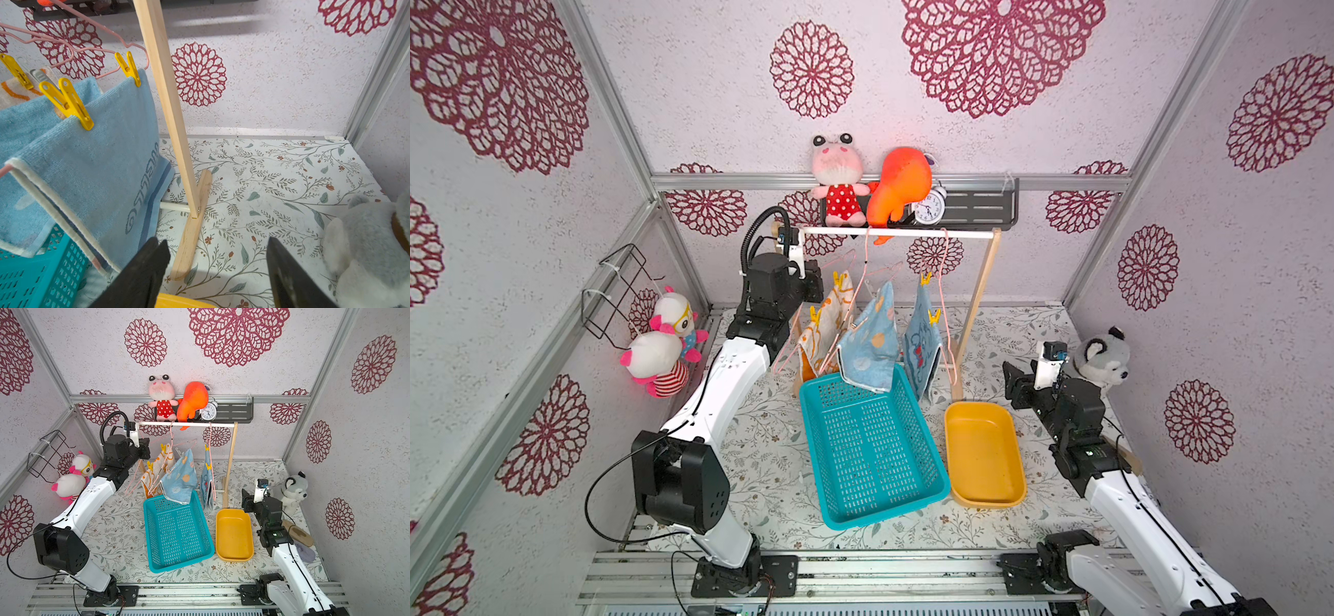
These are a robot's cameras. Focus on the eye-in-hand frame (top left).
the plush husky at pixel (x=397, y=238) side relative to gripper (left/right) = right
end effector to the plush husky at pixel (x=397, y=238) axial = 7.0 cm
